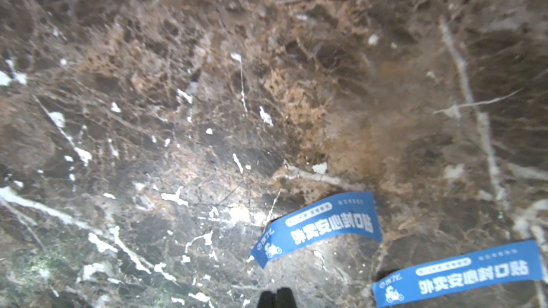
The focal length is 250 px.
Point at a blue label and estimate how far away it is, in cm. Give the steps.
Location: (345, 214)
Edges: (259, 240), (376, 214)
Apparent size = sqrt((376 - 259)^2 + (240 - 214)^2) = 120 px
True size: about 6.2 cm
Depth = focal length * true size / apparent size = 250 * 6.2 / 120 = 12.9 cm
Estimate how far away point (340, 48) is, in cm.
11.0
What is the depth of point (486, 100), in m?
0.107
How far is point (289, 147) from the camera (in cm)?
12.4
